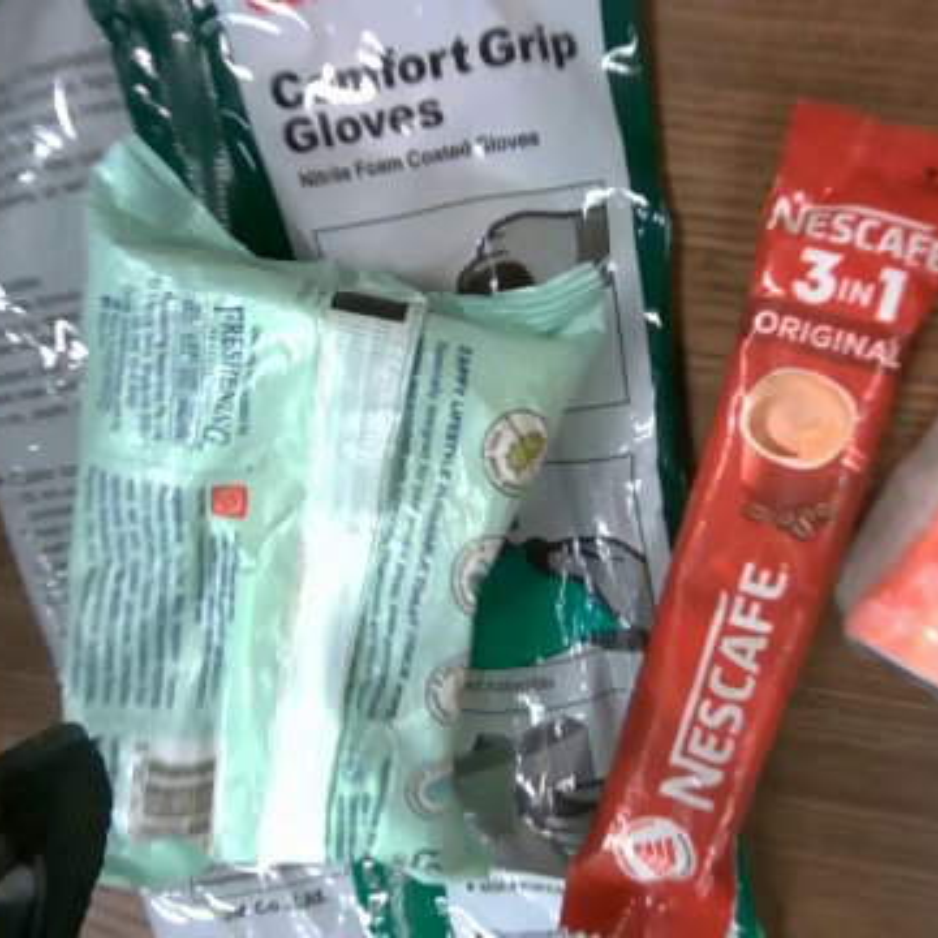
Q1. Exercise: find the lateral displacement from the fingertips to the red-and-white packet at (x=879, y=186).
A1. right: 53 millimeters

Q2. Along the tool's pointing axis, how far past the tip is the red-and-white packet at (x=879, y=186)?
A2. 70 millimeters

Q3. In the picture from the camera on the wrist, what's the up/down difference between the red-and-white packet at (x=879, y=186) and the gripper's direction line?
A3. up: 54 millimeters

